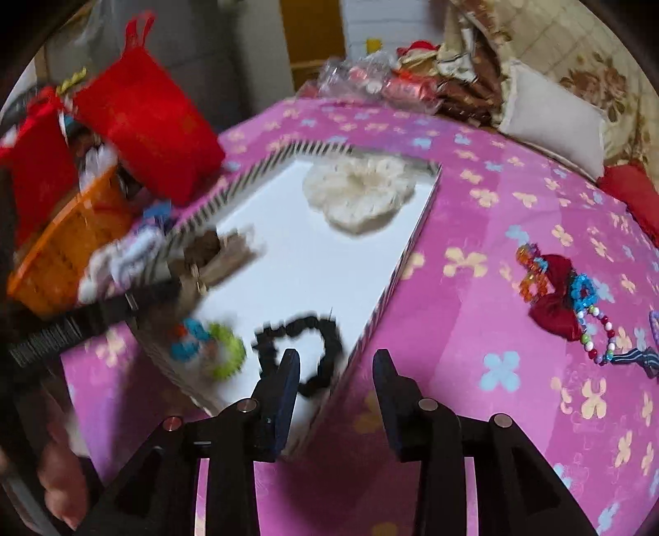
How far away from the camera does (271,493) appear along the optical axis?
0.123 m

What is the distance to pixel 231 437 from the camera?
60mm

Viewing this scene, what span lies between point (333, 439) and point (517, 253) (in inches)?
9.87

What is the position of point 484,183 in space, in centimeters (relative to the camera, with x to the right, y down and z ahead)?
(22.5, -16.0, 30.0)

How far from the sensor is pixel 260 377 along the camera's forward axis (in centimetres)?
17.2

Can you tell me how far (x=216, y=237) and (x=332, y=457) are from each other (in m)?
0.208

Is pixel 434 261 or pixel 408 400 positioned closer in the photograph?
pixel 408 400

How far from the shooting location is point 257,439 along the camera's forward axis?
0.218 feet

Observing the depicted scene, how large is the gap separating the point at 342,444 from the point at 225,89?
1.570m

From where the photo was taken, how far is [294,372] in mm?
106

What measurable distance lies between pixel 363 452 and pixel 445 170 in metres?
0.373

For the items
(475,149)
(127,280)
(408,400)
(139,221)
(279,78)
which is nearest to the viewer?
(408,400)

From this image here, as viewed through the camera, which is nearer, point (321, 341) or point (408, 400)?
point (408, 400)

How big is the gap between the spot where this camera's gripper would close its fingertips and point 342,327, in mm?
63

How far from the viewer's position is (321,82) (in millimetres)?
587

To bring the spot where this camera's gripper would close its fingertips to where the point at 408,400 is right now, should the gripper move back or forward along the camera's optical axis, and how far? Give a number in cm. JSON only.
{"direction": "back", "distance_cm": 5.0}

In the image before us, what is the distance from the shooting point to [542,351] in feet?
0.507

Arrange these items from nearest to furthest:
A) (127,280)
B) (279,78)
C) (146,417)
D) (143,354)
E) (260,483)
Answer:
(260,483)
(146,417)
(143,354)
(127,280)
(279,78)

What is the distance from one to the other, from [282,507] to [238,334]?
0.137 metres

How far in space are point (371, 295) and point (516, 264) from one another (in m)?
0.161

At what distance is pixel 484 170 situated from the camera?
32.5cm

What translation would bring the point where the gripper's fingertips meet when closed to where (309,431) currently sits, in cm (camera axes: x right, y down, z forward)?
(-1.5, 5.4, 1.7)

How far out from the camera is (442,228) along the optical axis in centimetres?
24.6

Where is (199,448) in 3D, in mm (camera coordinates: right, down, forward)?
(-42, 50, 61)

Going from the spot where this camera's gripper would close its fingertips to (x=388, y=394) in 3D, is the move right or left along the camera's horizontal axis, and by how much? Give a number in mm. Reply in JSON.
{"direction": "right", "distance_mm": 19}

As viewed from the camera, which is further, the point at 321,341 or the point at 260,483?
the point at 321,341

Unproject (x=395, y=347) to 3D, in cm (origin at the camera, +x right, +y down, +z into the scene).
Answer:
(4.6, 4.0, 17.7)
